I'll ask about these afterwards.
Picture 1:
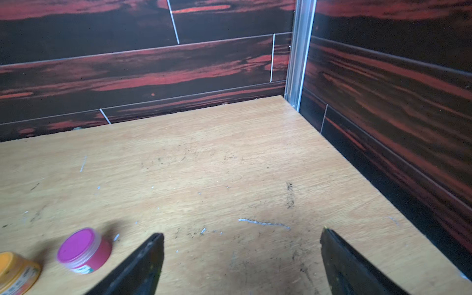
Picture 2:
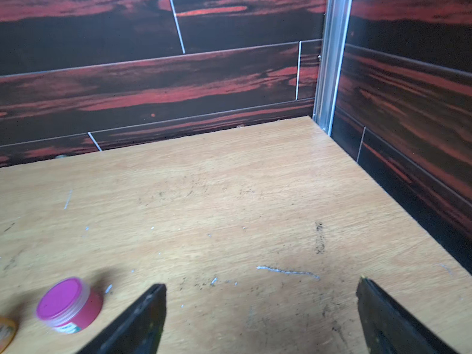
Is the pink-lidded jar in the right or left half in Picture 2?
Left
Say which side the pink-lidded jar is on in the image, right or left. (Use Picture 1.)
Left
